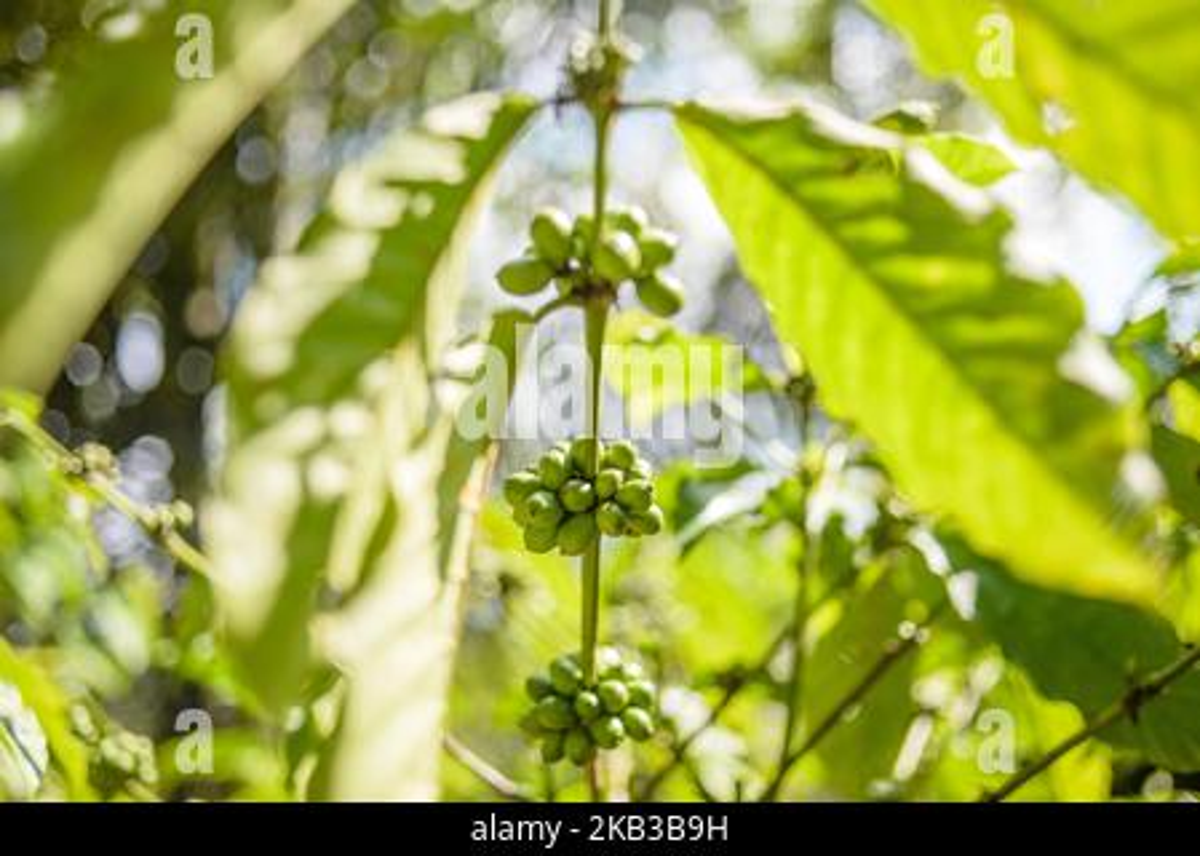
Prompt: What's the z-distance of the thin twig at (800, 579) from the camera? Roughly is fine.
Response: 80 cm

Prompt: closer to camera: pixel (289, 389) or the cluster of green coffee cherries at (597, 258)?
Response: pixel (289, 389)

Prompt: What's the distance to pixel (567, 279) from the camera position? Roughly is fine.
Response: 58 cm

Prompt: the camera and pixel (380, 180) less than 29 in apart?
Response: yes

